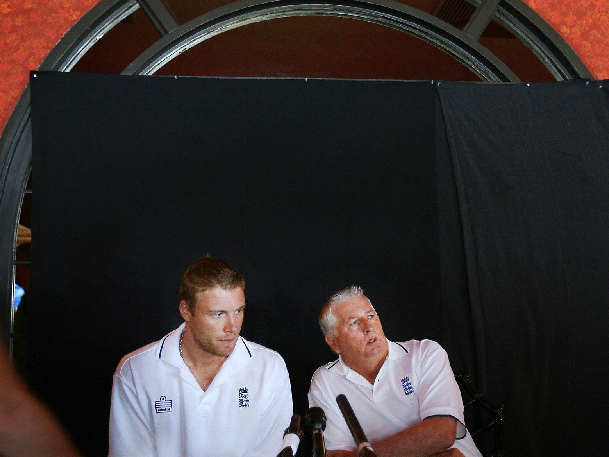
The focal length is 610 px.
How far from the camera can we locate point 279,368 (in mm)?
2609

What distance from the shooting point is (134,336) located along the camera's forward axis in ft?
9.43

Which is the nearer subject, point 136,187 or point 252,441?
point 252,441

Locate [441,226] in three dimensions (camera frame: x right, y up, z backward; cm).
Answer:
(69, 1, -311)

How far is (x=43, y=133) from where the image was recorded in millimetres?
2923

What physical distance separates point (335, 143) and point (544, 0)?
4.86 ft

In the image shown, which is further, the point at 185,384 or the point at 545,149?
the point at 545,149

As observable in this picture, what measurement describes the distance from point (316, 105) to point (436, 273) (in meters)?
1.04

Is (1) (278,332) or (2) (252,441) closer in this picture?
(2) (252,441)

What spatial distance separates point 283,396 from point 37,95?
72.7 inches

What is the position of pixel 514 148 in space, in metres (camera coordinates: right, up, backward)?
(1.09, 0.41, -3.20)

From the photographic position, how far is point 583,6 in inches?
136

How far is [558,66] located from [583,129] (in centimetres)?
41

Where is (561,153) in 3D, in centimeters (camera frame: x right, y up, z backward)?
(135, 40, -323)

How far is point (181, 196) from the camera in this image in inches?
118

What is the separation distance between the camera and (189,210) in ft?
9.83

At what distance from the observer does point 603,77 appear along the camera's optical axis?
342cm

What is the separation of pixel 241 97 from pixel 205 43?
127 inches

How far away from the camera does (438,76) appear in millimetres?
6586

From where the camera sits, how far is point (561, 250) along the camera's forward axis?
315 cm

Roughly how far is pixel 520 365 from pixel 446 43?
5.70ft
